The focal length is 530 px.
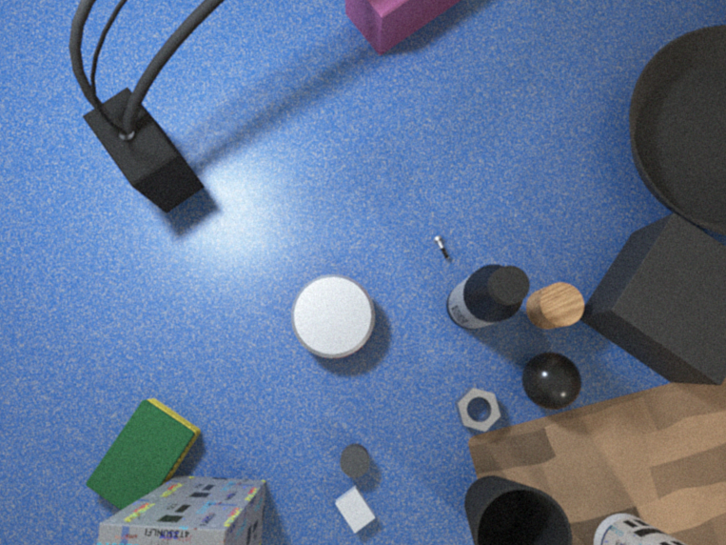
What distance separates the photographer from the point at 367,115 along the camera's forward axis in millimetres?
606

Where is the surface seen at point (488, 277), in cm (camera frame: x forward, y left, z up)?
(43.6, -10.3, -0.4)

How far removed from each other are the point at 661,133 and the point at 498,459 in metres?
0.406

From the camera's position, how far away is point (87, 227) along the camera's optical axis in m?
0.582

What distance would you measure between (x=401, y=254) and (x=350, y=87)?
0.204m

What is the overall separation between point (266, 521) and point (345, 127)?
0.428 meters

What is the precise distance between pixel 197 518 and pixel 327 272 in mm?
270

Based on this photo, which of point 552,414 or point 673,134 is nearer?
point 552,414

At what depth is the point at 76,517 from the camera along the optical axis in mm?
531

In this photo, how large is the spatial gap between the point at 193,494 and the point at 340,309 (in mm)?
214

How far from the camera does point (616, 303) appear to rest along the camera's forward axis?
490mm

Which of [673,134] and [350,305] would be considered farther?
[673,134]

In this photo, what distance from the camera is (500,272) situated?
415mm

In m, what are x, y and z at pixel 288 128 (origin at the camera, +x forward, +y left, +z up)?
(0.603, 0.084, 0.164)

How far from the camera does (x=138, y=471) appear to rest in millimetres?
514

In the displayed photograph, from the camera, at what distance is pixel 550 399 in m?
0.505

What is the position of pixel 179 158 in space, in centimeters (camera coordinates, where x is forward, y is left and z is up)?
(50.7, 17.5, 10.9)

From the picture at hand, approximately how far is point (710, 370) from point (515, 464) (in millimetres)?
202

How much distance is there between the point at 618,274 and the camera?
53.3 cm

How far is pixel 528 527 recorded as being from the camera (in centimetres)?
50.1

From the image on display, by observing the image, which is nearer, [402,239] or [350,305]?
[350,305]
